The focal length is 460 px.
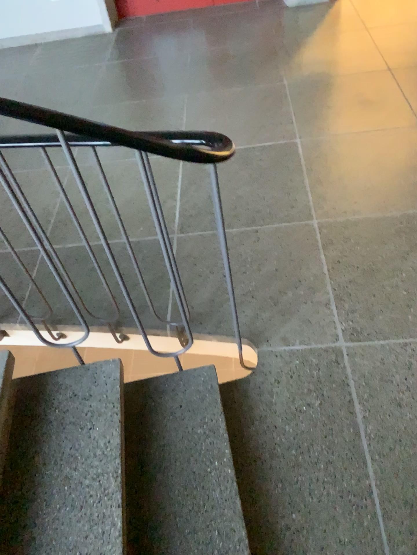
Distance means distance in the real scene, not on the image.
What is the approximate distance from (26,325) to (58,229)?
508 mm

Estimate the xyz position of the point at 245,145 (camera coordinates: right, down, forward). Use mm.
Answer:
(225, -752, 2738)

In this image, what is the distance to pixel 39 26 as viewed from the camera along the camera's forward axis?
4.14 m

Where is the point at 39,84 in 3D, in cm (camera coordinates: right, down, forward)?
(-135, -151, 371)

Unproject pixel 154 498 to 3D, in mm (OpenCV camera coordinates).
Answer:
(-153, 653, 1324)

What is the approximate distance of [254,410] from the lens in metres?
1.61

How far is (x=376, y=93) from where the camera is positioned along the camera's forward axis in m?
2.94

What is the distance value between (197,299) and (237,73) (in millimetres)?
2122

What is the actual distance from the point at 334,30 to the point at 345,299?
2.72 meters

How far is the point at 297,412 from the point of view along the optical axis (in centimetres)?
158

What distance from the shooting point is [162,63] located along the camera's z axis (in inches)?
145

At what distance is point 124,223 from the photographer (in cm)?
233

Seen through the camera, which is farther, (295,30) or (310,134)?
(295,30)

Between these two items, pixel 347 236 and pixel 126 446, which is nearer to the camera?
pixel 126 446

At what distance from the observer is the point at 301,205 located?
2303 mm

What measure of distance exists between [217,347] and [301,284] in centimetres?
45

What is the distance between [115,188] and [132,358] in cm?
101

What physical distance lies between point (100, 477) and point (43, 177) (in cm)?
188

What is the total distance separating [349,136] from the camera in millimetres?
2646

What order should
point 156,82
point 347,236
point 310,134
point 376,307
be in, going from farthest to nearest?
point 156,82
point 310,134
point 347,236
point 376,307

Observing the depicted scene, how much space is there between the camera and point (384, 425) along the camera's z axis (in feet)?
4.96

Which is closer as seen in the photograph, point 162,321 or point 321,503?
point 321,503

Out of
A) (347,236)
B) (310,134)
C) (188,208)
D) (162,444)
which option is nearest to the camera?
(162,444)
